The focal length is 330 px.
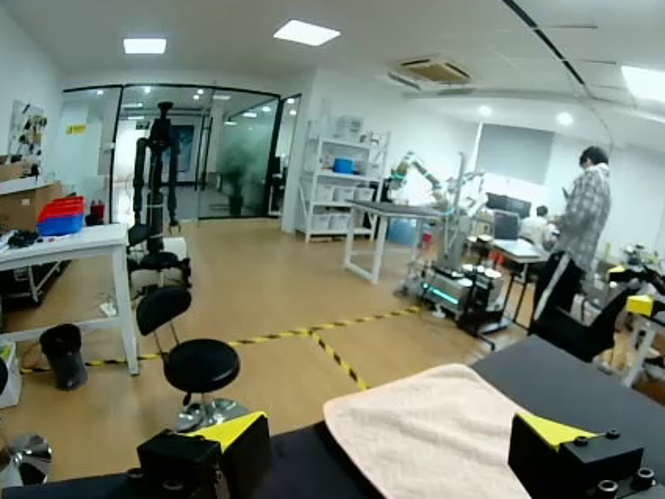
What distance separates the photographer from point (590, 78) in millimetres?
1999

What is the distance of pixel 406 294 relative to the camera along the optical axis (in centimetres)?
277.2

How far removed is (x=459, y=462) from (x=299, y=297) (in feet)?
7.13

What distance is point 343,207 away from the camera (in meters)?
4.05

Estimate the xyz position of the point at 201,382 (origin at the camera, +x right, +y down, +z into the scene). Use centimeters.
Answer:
(-45.7, 42.5, 99.0)

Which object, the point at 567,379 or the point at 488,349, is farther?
the point at 488,349

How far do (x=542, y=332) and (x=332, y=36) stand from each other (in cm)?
279.8

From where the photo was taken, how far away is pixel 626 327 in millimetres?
2189

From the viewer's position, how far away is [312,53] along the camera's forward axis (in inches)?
122.16

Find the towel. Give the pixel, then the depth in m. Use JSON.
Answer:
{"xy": [451, 491], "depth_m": 0.293}

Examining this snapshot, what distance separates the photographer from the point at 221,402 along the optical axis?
4.096ft

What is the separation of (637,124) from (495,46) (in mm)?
1952

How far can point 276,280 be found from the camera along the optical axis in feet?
9.00

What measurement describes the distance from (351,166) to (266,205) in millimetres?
1444

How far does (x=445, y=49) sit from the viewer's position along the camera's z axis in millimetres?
2521

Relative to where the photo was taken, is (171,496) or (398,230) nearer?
(171,496)

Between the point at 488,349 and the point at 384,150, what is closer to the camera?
the point at 488,349

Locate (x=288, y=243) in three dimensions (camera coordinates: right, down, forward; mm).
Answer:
(-502, -76, 3783)
